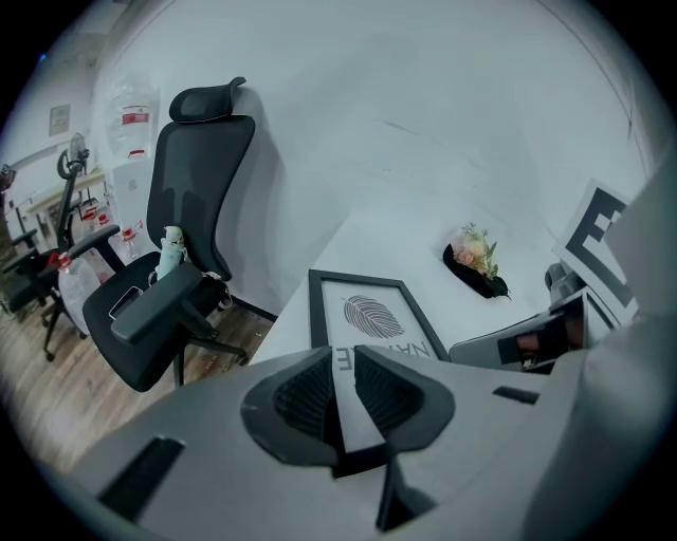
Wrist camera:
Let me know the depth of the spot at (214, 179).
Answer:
Estimated at 39.3 cm.
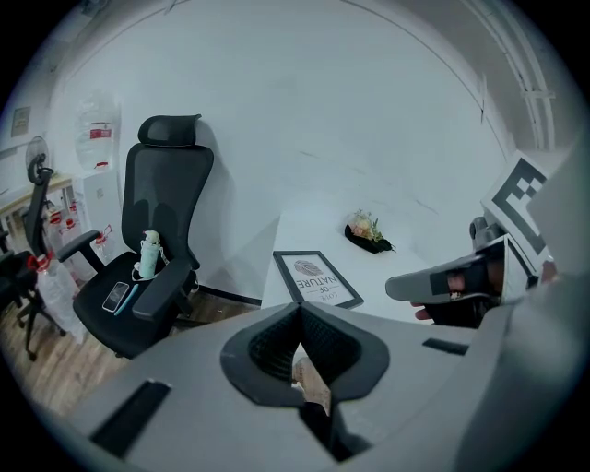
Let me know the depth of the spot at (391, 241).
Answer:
Estimated at 79.7 cm.
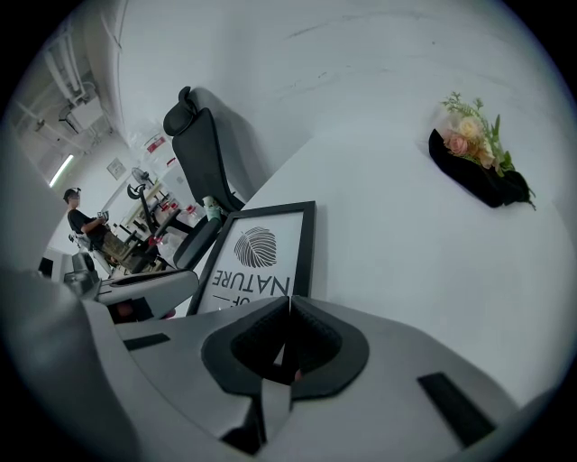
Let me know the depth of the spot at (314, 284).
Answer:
Estimated at 13.6 cm.
